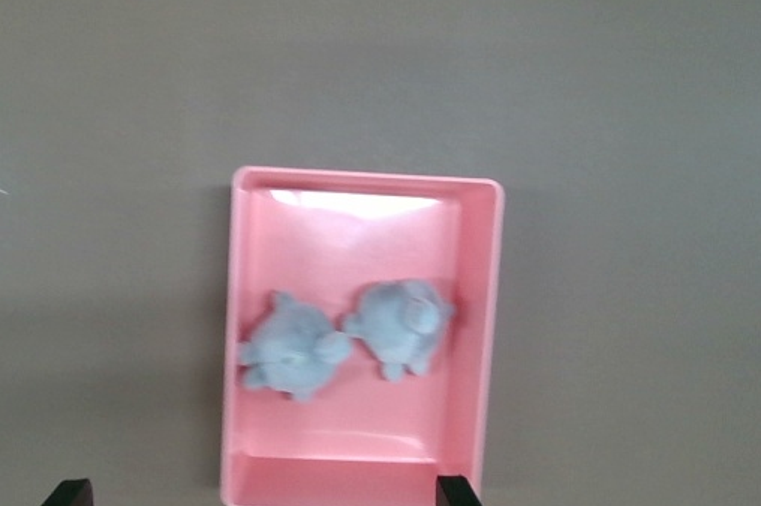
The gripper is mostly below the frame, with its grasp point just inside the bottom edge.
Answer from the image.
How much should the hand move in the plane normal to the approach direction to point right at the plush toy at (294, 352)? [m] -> right by 0.006 and down by 0.059
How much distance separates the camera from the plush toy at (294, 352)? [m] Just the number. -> 0.559
